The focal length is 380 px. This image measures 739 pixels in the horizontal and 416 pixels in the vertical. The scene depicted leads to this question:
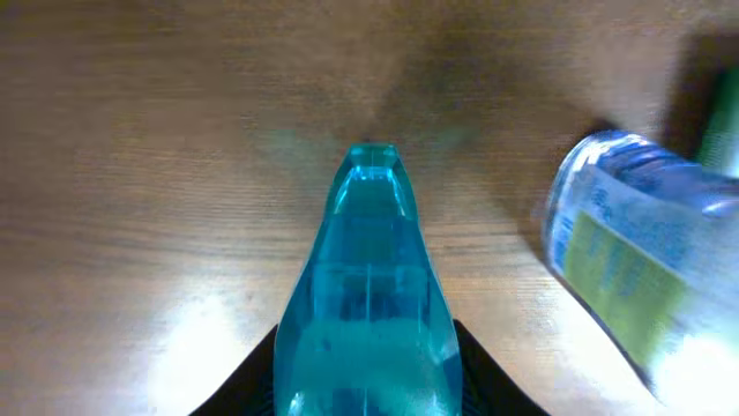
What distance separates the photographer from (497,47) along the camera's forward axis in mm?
176

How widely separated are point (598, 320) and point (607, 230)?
0.038m

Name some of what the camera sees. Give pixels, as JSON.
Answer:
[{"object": "teal bottle", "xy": [368, 288]}]

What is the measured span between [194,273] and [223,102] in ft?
0.345

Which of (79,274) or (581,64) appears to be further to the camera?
(79,274)

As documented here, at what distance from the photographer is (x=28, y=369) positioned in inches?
10.23

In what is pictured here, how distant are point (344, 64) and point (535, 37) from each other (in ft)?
0.297

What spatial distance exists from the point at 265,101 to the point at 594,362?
0.836ft

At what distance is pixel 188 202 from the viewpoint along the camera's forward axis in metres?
0.210

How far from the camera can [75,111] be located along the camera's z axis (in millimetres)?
195

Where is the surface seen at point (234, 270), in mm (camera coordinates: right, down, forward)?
(-82, 37, 225)

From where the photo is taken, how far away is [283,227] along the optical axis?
214 millimetres

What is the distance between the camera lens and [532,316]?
22.8cm

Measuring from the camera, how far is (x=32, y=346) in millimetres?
252

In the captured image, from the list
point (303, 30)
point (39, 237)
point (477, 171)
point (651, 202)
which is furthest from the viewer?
point (39, 237)

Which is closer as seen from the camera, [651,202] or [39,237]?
[651,202]

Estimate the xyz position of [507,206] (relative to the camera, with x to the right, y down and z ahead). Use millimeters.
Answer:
(74, -1, 204)

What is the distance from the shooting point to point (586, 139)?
0.188 metres
